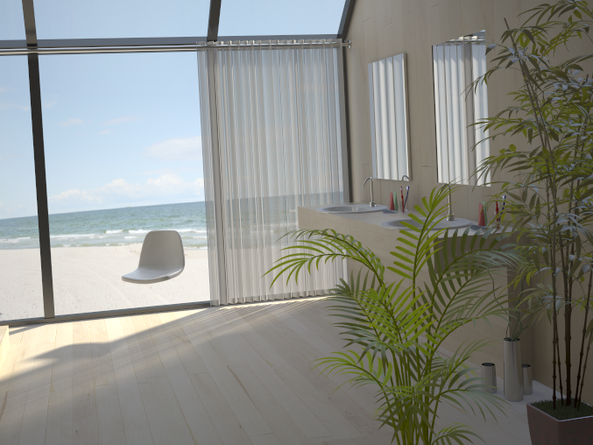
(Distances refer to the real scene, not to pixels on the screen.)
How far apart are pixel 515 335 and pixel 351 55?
3130 millimetres

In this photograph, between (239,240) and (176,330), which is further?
(239,240)

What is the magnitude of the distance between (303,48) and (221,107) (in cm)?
82

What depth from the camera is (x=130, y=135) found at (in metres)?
15.9

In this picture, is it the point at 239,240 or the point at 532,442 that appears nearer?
the point at 532,442

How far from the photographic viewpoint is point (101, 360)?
480 cm

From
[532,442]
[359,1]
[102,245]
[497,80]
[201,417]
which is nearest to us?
[532,442]

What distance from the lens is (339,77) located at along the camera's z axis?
6268 mm

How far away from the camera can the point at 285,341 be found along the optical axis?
508 cm

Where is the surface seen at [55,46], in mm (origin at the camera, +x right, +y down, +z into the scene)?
(-1819, -1325, 5721)

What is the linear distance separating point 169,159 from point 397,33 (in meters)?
11.3

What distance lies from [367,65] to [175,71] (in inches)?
420

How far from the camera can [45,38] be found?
603 inches

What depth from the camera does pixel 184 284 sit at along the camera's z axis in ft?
53.9

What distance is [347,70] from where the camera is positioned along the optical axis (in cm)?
637

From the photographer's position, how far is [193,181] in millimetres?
16238

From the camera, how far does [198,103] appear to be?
1608cm

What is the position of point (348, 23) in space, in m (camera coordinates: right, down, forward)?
(0.42, -1.61, 6.21)

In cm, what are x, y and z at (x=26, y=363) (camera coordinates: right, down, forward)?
(-168, 87, 480)

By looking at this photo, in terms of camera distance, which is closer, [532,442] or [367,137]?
[532,442]

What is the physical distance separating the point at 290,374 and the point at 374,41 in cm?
267

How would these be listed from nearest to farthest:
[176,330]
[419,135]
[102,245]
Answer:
[419,135]
[176,330]
[102,245]

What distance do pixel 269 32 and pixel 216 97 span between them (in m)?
10.4
